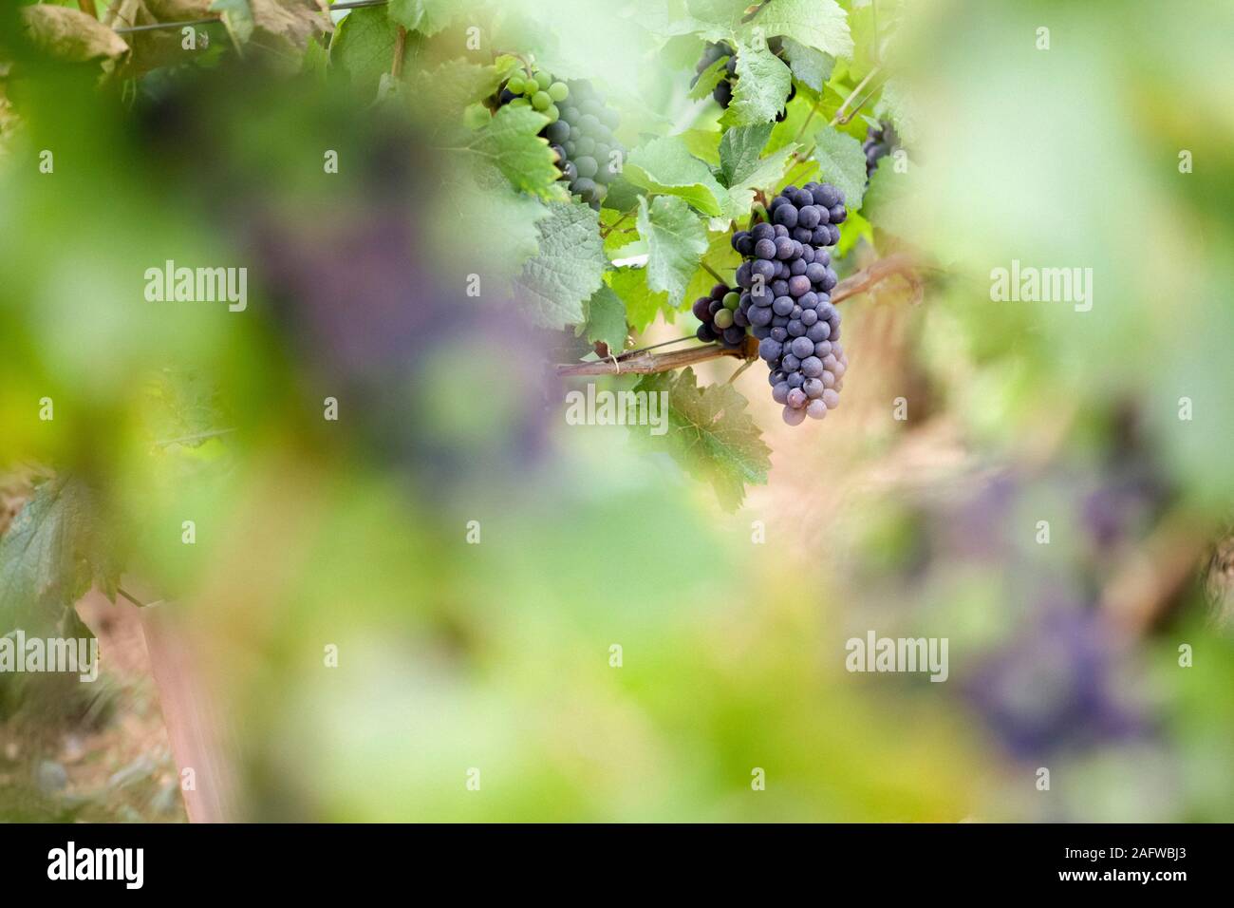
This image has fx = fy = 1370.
The distance between the lens and the grape leaf at pixel [710, 434] is 0.823 m.
